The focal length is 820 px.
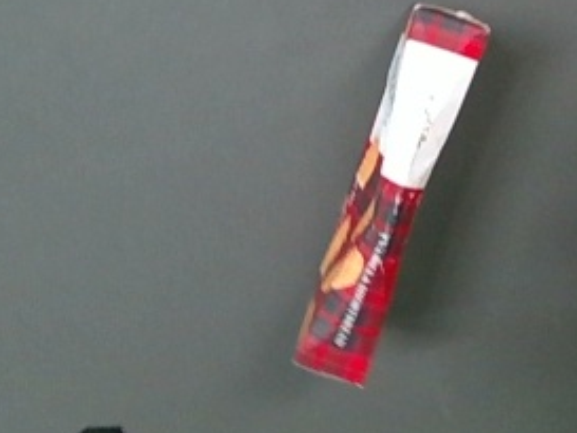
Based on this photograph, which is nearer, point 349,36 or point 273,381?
point 349,36

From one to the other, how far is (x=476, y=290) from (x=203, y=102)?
219 mm

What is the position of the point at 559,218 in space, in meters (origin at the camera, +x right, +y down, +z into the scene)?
(0.178, 0.002, 0.522)

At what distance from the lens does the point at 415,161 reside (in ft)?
1.372

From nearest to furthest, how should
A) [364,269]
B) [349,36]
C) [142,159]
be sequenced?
1. [364,269]
2. [349,36]
3. [142,159]

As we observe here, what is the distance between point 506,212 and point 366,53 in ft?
0.453

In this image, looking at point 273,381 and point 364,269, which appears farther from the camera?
point 273,381

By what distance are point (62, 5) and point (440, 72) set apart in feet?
0.871

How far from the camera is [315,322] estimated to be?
458mm

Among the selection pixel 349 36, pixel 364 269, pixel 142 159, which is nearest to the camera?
pixel 364 269

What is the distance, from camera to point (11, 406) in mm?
622

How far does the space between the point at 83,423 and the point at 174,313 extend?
0.356 ft

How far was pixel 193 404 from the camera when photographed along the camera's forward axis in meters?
0.600

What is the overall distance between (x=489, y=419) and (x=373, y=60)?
10.27 inches

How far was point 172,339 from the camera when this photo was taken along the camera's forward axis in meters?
0.589

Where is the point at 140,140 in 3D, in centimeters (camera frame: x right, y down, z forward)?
(-9.5, -5.1, 55.8)

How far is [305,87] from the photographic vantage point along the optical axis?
0.530 metres

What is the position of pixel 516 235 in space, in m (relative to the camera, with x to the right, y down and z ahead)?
(0.151, 0.013, 0.530)

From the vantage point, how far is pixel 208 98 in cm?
54.2

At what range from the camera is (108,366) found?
0.602 meters

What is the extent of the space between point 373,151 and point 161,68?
148 mm

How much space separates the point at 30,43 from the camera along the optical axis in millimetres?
554
